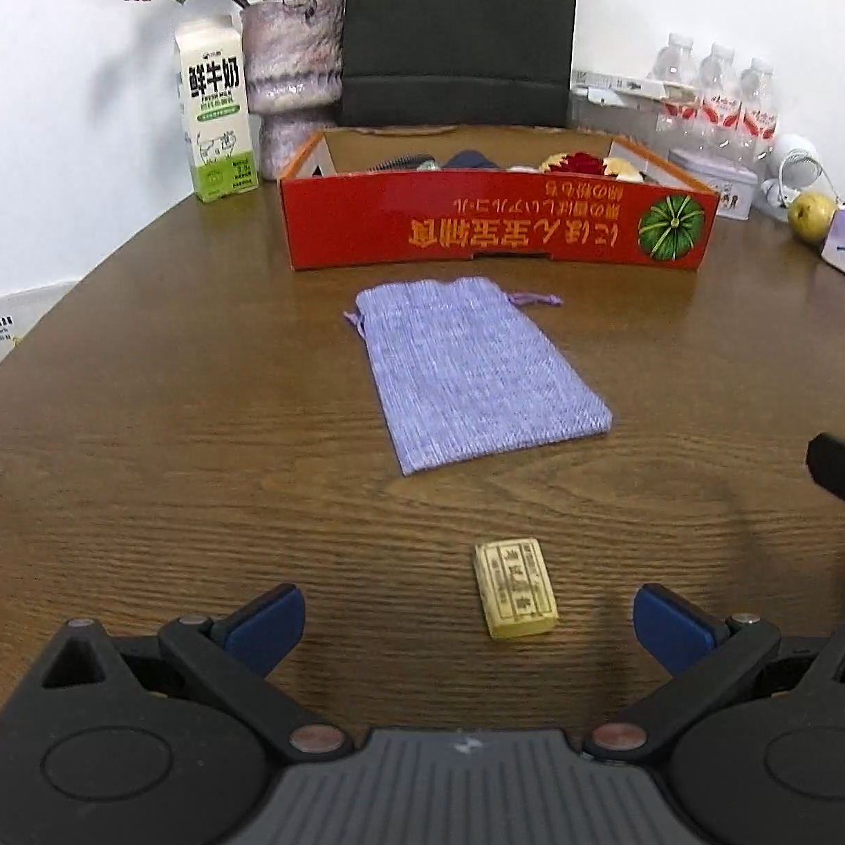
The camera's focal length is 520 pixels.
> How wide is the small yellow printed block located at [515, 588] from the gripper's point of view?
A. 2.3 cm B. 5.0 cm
A
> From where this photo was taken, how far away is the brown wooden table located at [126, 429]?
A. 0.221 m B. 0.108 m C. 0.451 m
A
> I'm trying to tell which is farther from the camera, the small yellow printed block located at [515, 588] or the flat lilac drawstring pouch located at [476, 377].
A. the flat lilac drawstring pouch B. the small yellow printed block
A
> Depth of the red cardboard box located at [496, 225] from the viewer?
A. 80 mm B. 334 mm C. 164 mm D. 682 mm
B
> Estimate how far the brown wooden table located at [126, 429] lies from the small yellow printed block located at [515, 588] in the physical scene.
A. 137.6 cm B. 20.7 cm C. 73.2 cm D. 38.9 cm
B
